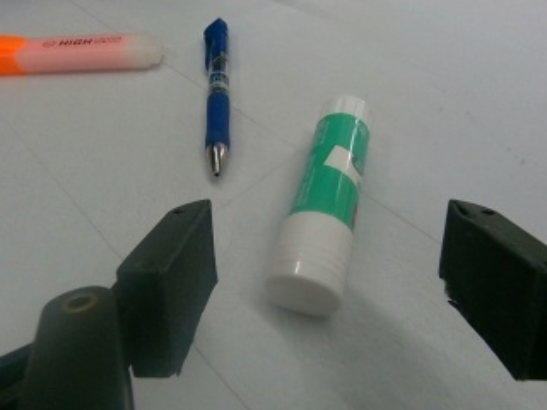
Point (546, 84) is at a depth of 0.212 m.
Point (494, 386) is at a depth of 0.112 m.
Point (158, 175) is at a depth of 0.174 m.
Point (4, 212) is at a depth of 0.163 m.
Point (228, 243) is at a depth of 0.149 m.
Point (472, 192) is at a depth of 0.162 m.
